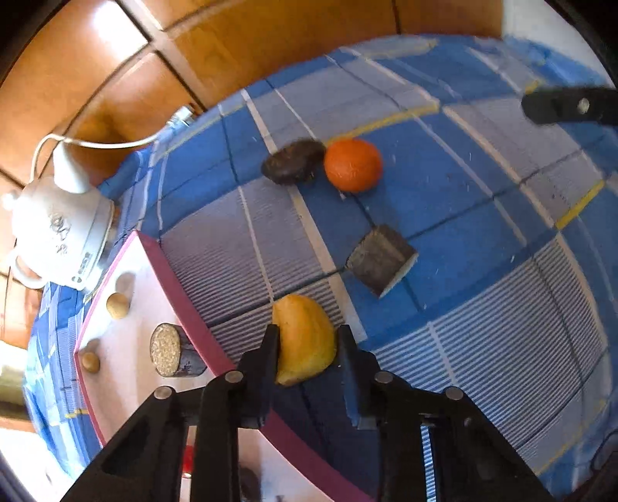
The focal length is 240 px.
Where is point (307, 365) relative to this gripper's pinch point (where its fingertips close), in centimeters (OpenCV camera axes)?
(0.1, 1.0, -2.7)

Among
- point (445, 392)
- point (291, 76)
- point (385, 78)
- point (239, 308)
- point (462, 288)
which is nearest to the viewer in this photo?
point (445, 392)

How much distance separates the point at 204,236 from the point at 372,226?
134mm

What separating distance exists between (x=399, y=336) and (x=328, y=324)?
0.042 metres

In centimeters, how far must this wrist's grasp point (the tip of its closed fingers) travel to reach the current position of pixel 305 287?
2.9

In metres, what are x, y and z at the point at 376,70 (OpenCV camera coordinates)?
(0.088, -0.252, 0.212)

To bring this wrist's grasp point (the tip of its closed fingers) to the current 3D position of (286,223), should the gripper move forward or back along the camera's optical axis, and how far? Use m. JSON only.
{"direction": "forward", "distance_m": 0.037}

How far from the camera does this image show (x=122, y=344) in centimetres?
17.6

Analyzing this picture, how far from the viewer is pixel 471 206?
13.3 cm

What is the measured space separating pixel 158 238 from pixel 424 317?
23.8 centimetres

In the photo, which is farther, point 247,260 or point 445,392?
point 247,260

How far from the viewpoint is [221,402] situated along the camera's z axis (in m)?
0.062

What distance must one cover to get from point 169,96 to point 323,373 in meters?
0.425

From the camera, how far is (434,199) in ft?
0.468

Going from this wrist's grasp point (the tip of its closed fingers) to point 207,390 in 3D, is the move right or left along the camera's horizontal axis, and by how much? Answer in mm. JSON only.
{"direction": "left", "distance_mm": 33}

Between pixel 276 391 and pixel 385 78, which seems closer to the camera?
pixel 276 391

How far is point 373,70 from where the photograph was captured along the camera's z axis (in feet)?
0.700

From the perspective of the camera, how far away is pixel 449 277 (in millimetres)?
124

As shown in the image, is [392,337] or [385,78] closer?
[392,337]

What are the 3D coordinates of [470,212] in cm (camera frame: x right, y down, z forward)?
(11.3, -3.9, 13.2)

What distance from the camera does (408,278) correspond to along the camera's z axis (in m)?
0.131

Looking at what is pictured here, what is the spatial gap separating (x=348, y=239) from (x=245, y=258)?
0.073 metres

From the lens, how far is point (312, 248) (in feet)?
0.509

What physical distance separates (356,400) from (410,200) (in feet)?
0.433

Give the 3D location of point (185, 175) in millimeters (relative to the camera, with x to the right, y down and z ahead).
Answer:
(-135, -105, 226)

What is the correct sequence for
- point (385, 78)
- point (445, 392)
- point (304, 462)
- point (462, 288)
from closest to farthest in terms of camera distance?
point (445, 392) < point (304, 462) < point (462, 288) < point (385, 78)

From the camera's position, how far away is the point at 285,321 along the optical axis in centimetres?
11.4
